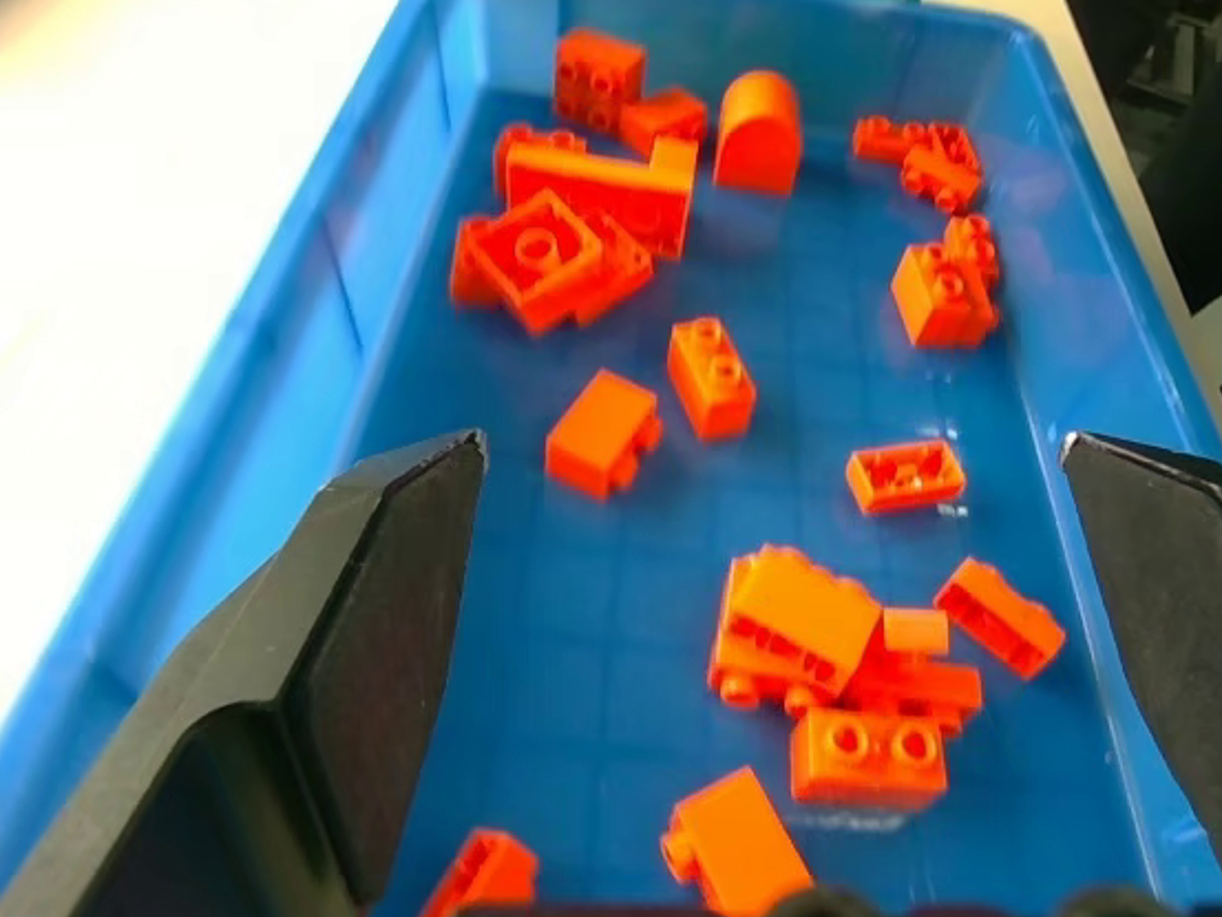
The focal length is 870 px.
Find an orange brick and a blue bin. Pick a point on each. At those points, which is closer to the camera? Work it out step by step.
Orange brick: at (730, 845), depth ≈ 17.2 cm
Blue bin: at (582, 723), depth ≈ 19.6 cm
Compare the depths: 17.2 < 19.6
Closer to the camera: orange brick
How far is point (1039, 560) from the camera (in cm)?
24.1
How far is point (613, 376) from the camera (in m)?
0.240
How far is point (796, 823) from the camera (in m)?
0.188
